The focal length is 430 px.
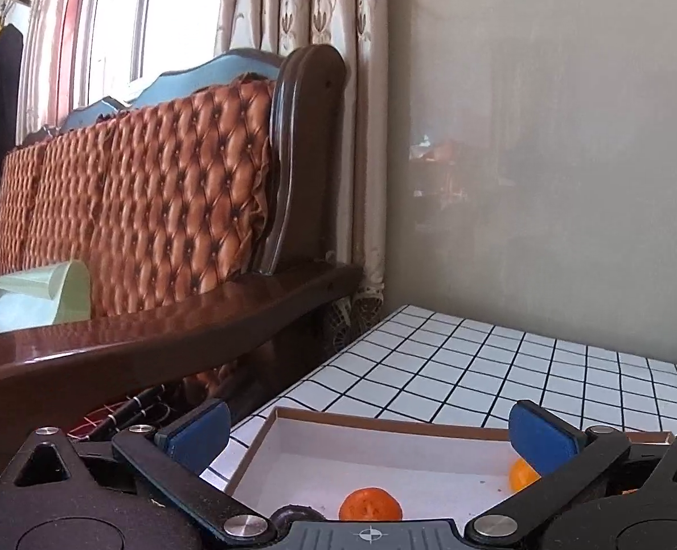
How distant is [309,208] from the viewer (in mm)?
599

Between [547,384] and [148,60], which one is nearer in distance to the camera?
[547,384]

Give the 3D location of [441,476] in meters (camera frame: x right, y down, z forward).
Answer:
(0.076, 0.152, 0.289)

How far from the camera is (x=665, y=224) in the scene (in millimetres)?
450

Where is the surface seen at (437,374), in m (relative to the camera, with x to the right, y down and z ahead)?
(0.109, 0.110, 0.455)

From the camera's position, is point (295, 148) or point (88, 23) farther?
point (88, 23)

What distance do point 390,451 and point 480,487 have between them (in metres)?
0.07

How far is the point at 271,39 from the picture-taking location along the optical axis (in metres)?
0.63

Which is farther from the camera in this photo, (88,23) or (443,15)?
(88,23)

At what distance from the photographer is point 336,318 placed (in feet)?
2.25

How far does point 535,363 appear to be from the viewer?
18.52 inches

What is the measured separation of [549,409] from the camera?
0.38 meters

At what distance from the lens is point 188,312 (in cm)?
42.7

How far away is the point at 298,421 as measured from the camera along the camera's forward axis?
30.8 centimetres

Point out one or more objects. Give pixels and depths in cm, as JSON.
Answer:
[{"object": "brown padded sofa", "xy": [143, 208], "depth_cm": 68.7}, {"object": "orange", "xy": [369, 504], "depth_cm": 22.8}, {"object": "checked worktop", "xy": [485, 362], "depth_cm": 47.9}, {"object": "box", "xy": [383, 429], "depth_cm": 29.7}]

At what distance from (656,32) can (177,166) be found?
29.64 inches

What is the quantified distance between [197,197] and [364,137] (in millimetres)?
265

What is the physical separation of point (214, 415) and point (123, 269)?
684mm
